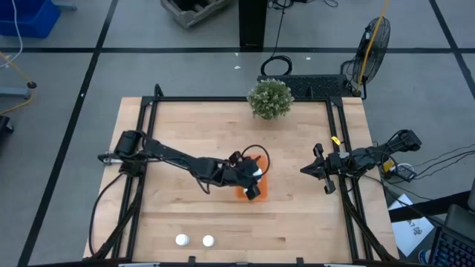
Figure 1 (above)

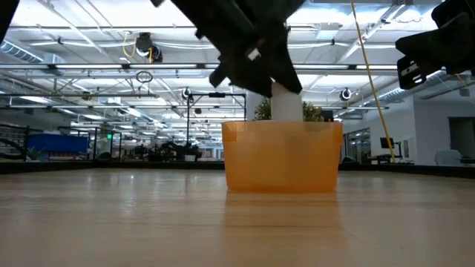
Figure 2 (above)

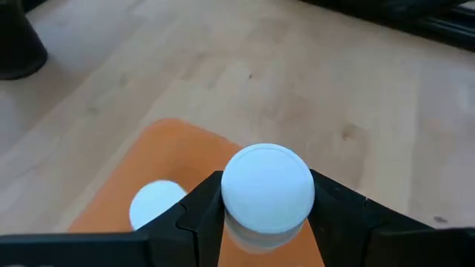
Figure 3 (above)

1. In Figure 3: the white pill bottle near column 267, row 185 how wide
3.3 cm
